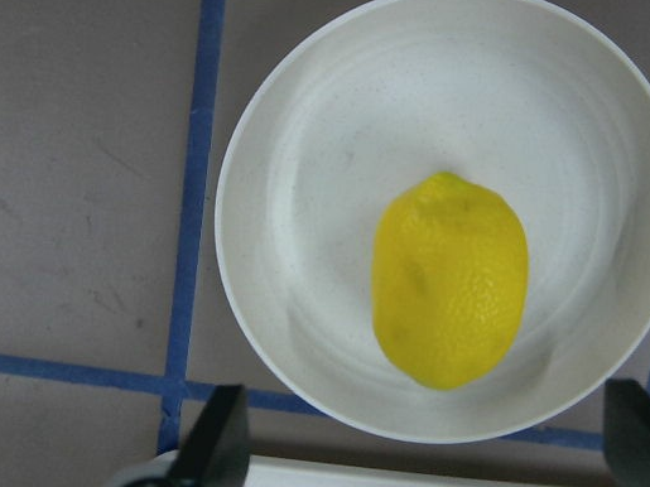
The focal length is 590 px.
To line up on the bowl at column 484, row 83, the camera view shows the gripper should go up.
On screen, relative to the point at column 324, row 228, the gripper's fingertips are lower.
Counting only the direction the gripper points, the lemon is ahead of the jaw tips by 5 centimeters.
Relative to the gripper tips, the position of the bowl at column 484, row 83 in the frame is higher.
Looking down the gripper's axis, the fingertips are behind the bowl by 11 centimeters.
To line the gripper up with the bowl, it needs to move 3 centimeters to the right.
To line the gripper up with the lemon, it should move 1 centimeter to the right and 3 centimeters up.
